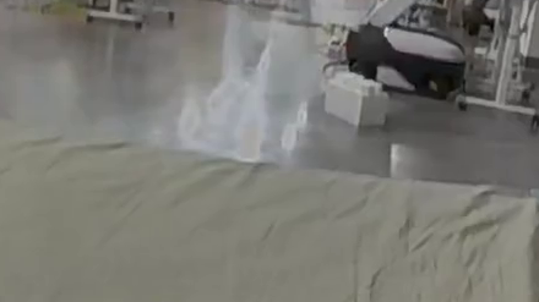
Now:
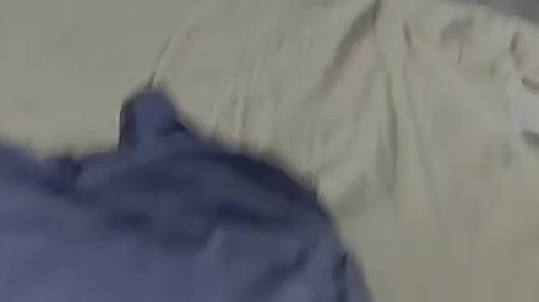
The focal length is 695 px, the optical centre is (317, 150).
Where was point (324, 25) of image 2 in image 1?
[503, 255]
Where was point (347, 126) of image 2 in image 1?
out of view
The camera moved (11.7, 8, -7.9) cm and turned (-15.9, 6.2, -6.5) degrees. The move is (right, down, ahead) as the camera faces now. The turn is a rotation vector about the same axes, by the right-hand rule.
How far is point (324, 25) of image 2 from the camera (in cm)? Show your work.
Same point in image 1: (503, 255)
Lens distortion: too large to triangulate
Depth ≈ 89.6 cm
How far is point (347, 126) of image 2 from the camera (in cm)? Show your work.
Same point in image 1: out of view, so can't triangulate
Depth ≈ 68.6 cm
